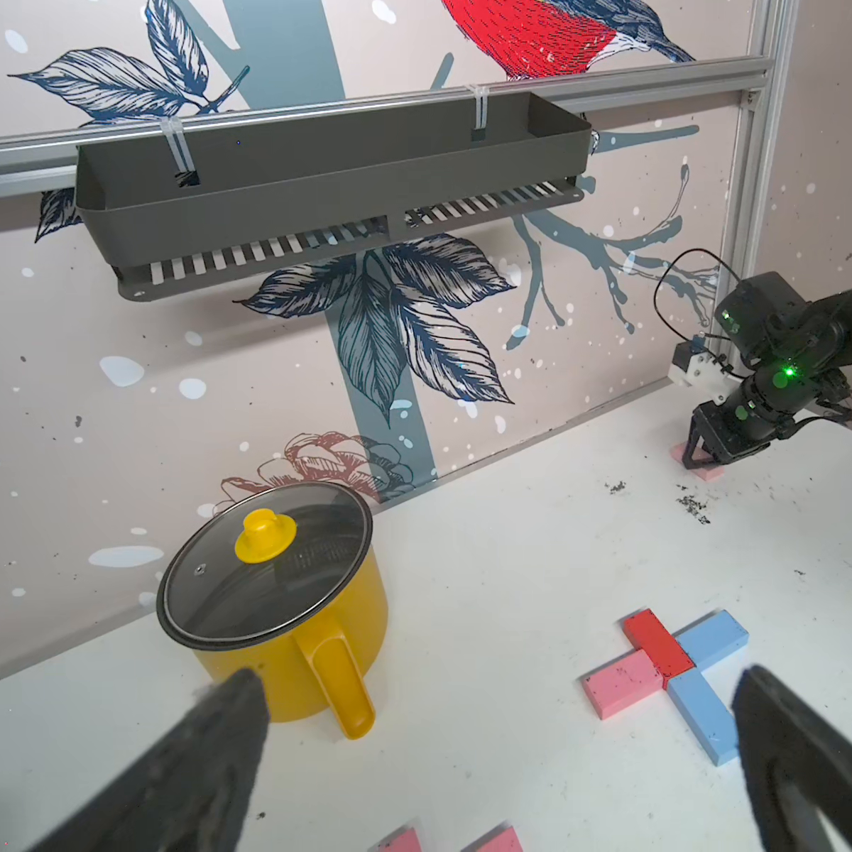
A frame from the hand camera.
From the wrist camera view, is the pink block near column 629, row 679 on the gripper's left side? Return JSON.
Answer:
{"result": false}
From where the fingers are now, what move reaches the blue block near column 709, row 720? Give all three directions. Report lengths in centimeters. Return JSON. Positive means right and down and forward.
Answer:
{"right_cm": 16.5, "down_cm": 27.5, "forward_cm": 16.8}
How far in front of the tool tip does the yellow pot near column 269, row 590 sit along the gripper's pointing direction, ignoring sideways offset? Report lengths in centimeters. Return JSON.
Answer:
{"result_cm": 21.1}
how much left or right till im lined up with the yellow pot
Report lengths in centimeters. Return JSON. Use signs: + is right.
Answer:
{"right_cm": -17.5}
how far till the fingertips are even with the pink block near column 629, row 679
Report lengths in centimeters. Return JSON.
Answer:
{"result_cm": 20.3}
